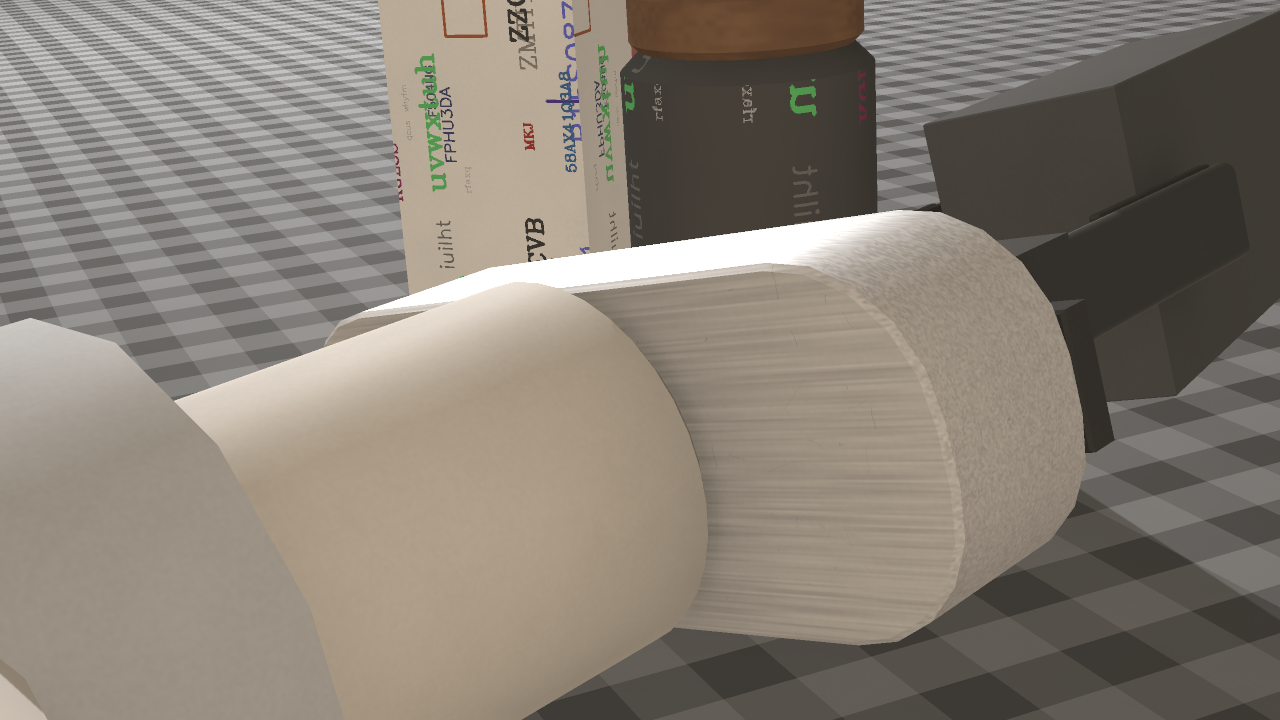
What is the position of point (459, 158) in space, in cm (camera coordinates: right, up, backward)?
(-5.1, 5.7, -47.5)

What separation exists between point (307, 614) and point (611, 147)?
0.324m

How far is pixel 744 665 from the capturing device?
37.6 centimetres

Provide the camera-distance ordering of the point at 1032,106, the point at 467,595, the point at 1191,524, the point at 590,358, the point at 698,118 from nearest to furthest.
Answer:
1. the point at 467,595
2. the point at 590,358
3. the point at 1032,106
4. the point at 698,118
5. the point at 1191,524

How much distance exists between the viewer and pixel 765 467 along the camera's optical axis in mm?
219

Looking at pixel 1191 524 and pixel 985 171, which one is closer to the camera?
pixel 985 171

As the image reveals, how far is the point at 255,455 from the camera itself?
0.622 feet

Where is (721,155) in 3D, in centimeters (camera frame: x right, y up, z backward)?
(1.8, 4.6, -37.9)

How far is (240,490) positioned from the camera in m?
0.169

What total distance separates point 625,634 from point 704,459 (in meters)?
0.025

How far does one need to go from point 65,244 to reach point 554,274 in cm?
60.4

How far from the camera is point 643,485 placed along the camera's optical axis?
216 millimetres

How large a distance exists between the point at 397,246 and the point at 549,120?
310 millimetres

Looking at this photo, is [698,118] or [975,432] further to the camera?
[698,118]

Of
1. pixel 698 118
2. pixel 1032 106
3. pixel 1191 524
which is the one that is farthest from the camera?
pixel 1191 524

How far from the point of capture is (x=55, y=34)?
1644 mm

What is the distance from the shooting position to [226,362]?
2.003 ft

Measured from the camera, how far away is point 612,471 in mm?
213

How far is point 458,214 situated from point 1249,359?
26.1 cm

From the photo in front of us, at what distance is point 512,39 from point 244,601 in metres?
0.314

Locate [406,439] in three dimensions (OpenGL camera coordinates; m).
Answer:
(-0.027, -0.009, -0.199)

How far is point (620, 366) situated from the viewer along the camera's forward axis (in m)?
0.221
